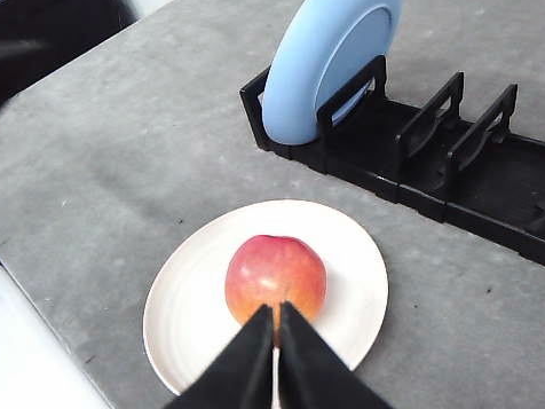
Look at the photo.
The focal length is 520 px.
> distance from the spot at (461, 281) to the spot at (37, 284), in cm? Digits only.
40.1
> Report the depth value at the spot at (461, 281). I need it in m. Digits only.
0.410
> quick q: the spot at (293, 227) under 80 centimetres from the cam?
Yes
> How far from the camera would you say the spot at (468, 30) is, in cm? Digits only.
64.9
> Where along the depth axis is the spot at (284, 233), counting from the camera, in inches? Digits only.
18.8
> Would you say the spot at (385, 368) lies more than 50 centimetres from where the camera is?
No
